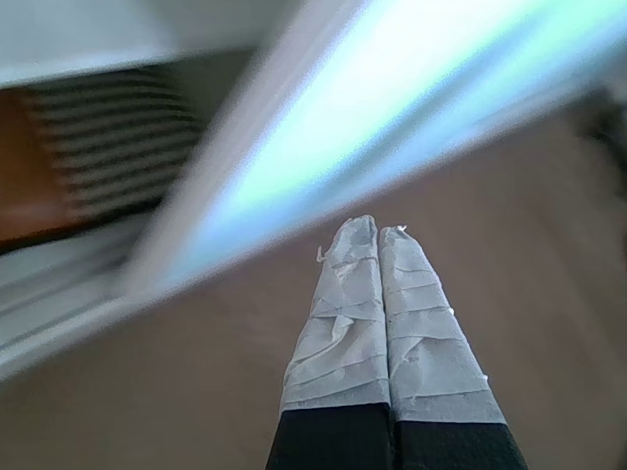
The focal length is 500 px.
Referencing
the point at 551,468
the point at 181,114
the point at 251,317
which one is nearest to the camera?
the point at 181,114

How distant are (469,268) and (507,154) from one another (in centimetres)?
58.2

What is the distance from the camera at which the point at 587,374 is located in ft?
4.84

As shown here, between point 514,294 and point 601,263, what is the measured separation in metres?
0.56

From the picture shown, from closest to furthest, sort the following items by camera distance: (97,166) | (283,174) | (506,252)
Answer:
(283,174) < (97,166) < (506,252)

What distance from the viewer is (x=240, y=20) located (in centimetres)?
45.4

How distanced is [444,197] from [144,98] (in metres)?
0.94

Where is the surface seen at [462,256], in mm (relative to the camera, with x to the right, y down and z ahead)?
(419, 62, 1402)

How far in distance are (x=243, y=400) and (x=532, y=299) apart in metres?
0.99

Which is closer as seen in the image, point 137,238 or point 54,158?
point 54,158

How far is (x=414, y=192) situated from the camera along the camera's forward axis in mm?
1405

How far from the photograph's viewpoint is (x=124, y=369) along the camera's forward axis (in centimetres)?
82.6

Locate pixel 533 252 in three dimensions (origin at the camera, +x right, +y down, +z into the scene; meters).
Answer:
(0.706, 0.058, 1.598)

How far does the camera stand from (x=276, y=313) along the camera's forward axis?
101.4cm

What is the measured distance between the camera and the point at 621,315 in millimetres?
1709

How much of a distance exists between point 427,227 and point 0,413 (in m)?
1.04

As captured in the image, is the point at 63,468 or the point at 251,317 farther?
the point at 251,317

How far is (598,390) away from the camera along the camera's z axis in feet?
4.81

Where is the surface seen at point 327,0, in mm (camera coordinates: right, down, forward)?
(9, -149, 328)

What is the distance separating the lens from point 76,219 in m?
0.70

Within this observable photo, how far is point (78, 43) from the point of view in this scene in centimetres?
36.8

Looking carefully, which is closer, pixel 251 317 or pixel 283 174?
pixel 283 174

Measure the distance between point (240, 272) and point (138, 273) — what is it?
290mm
